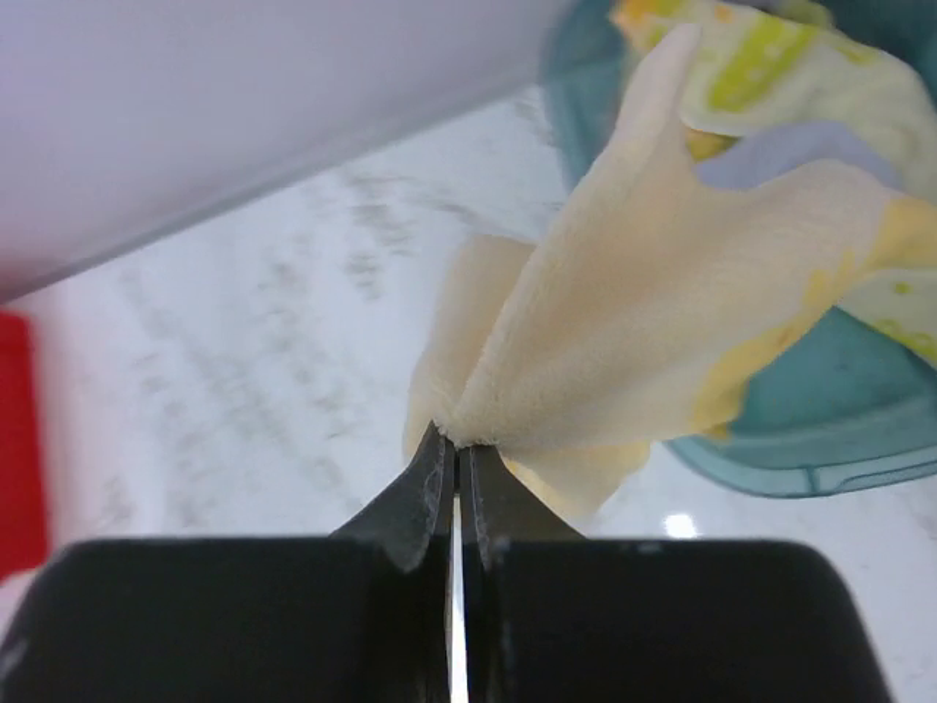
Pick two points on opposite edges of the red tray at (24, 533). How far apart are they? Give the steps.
True size ~ 24.6 cm
Edges: (24, 321), (24, 568)
Size in pixels = 568 - 321 = 247 px
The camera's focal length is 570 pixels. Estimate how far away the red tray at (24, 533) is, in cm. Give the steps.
Distance from the camera = focal length * true size / size in pixels = 570 * 24.6 / 247 = 56.8 cm
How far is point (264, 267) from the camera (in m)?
0.535
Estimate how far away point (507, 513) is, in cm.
8.6
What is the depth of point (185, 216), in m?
0.560
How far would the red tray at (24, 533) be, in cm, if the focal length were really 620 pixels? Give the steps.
Distance from the camera = focal length * true size / size in pixels = 620 * 24.6 / 247 = 61.7 cm
